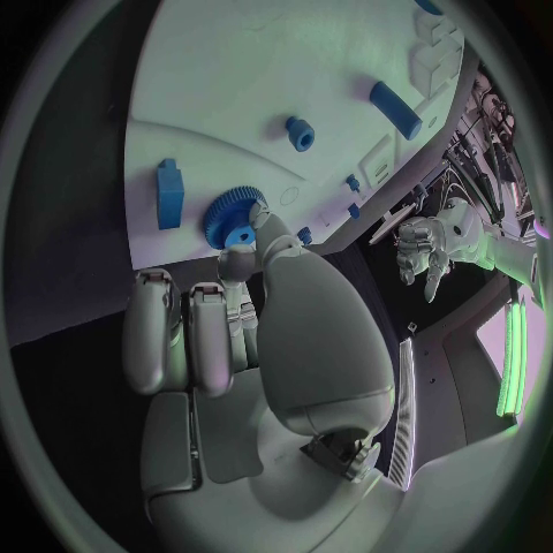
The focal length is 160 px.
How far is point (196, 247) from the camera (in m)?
0.14
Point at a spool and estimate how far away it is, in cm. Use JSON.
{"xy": [301, 131], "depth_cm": 6.7}
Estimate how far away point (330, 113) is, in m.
0.08
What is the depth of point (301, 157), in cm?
10.3
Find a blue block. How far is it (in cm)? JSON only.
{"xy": [171, 191], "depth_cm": 5.8}
